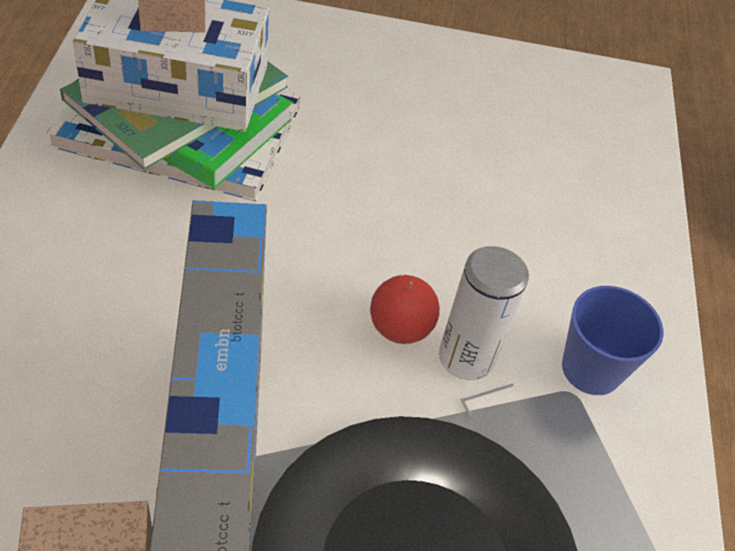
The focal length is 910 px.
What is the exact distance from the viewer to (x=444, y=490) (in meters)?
0.76

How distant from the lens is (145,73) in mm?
876

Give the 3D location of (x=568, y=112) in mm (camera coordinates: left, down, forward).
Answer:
(-239, -194, 1089)

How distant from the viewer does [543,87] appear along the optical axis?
1113 millimetres

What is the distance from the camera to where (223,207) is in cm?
67.1

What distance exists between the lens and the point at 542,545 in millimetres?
730

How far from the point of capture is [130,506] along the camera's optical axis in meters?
0.64

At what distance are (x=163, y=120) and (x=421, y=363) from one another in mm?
354

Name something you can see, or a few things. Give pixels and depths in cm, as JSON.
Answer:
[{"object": "cup", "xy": [611, 332], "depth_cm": 85.4}, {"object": "hex key", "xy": [481, 394], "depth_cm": 82.2}, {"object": "box", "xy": [175, 62], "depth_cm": 86.2}, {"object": "can", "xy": [482, 311], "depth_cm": 75.1}]

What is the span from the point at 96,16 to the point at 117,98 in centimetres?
7.9

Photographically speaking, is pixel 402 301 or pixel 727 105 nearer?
pixel 402 301

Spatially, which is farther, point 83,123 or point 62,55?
point 62,55

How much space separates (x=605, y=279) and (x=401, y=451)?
304 mm

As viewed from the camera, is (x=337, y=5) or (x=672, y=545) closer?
(x=672, y=545)

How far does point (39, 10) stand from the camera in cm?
248.9

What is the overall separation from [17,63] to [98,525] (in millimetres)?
1996

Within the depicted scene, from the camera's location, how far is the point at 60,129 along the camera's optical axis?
0.95 meters

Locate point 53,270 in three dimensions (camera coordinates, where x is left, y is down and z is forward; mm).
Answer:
(295, -5, 859)
